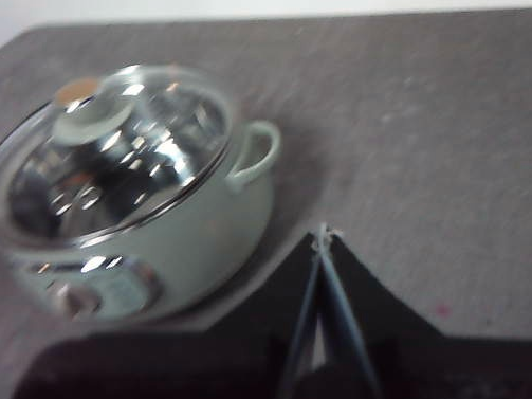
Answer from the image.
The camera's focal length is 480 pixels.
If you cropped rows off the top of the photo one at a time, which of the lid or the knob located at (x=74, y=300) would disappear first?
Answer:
the lid
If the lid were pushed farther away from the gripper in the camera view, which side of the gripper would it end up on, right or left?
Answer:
left
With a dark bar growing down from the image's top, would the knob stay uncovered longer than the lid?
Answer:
yes
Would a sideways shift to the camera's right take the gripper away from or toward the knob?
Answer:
away from
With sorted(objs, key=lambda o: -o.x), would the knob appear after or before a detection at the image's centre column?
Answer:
after
